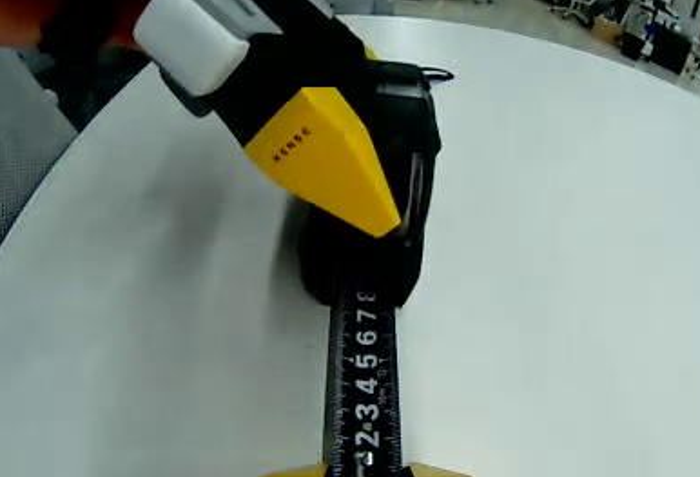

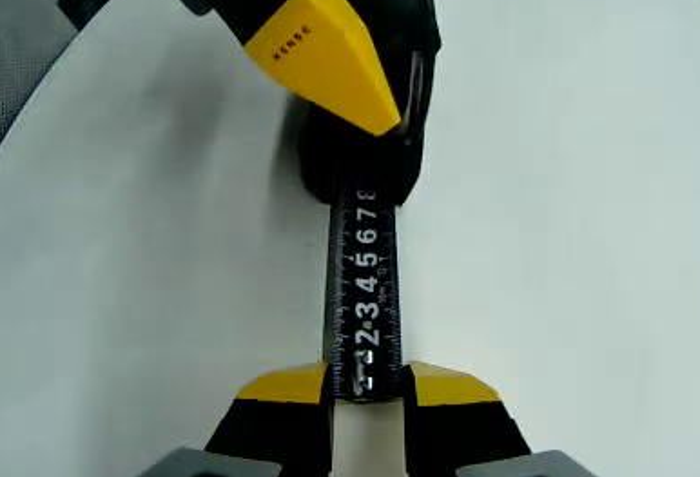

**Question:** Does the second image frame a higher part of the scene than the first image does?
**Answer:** no

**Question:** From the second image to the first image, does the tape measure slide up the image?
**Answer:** no

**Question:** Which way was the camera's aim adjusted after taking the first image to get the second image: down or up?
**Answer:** down

